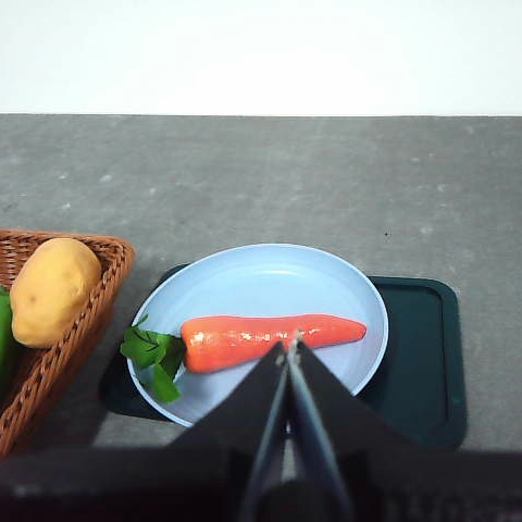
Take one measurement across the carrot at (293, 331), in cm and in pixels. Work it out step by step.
True span ≈ 13.2 cm
Opposite edges: (186, 346), (360, 323)
Apparent span = √((360 − 186)² + (346 − 323)²) = 176 px
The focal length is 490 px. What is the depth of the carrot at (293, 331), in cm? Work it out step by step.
Distance from the camera = focal length × true span ÷ apparent span = 490 × 13.2 ÷ 176 = 36.8 cm
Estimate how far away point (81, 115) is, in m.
0.821
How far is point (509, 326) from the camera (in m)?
0.392
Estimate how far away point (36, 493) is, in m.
0.052
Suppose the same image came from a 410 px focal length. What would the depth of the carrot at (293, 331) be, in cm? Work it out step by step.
Distance from the camera = focal length × true span ÷ apparent span = 410 × 13.2 ÷ 176 = 30.8 cm
